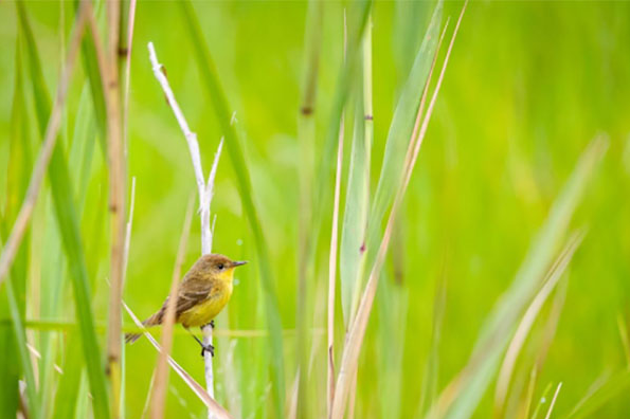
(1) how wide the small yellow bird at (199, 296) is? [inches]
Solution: 1.6
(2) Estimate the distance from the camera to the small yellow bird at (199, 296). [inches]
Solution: 43.1
